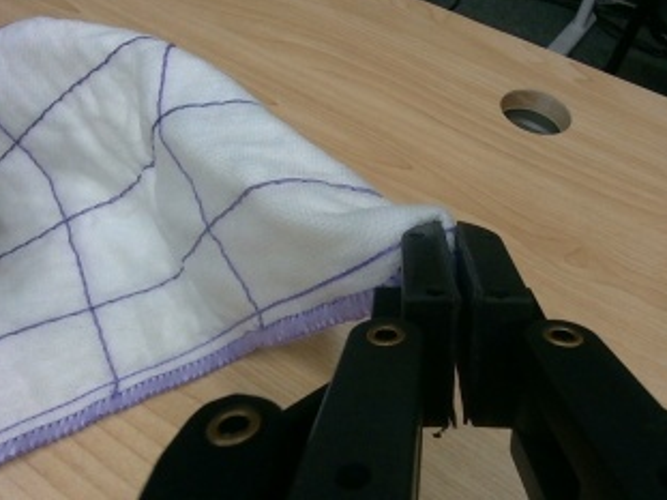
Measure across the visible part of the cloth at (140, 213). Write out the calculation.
Actual size ≈ 16.3 cm
Edge pixels: (60, 19), (206, 372)
Size in pixels = sqrt((206 - 60)^2 + (372 - 19)^2) = 382 px
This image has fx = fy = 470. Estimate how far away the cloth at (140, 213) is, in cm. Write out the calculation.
Distance = focal length * actual size / size in pixels = 470 * 16.3 / 382 = 20.1 cm
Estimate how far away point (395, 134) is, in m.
0.291
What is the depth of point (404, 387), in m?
0.060
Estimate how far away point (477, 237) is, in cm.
10.3
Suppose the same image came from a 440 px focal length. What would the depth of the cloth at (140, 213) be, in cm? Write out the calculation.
Distance = focal length * actual size / size in pixels = 440 * 16.3 / 382 = 18.8 cm
